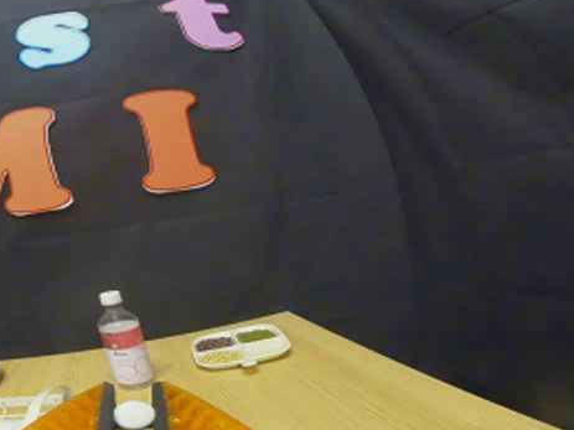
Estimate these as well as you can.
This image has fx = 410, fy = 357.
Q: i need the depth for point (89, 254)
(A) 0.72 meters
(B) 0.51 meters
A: A
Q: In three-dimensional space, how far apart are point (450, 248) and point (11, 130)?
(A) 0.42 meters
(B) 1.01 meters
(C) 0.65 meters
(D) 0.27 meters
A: B
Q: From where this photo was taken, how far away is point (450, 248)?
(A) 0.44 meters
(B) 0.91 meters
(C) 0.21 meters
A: B
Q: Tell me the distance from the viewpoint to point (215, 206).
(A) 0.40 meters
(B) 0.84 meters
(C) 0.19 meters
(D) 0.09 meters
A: B
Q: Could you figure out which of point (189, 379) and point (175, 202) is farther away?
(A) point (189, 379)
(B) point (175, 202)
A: B
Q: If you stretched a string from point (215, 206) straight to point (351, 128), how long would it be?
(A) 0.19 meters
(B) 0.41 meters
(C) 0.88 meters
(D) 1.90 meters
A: B
